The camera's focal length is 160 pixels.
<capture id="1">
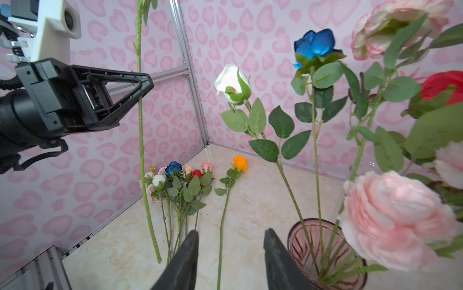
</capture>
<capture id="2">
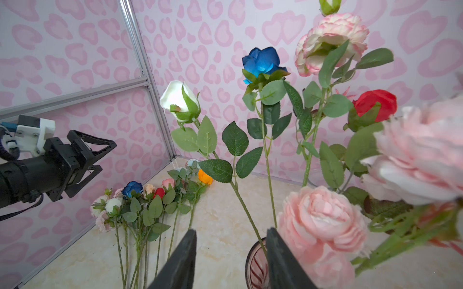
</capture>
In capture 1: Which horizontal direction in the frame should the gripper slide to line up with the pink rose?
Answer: right
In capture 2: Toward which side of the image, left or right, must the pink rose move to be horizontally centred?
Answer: left
